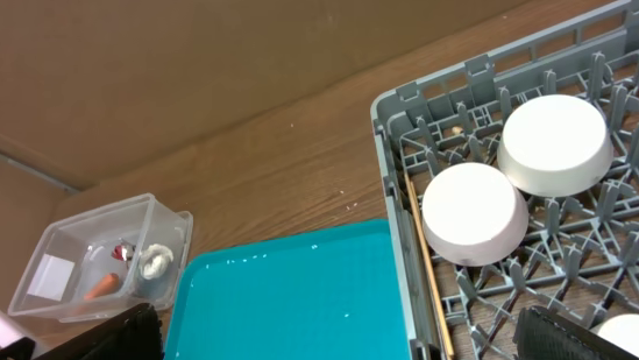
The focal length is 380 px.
From the fingertips, how far forward (along the gripper axis) is the grey dish rack at pixel <612, 258>? Approx. 0.25 m
how far do I still have to push forward to be even with the white bowl at pixel <555, 152> Approx. 0.30 m
Is the white bowl at pixel <555, 152> to the gripper's left or to its right? Right
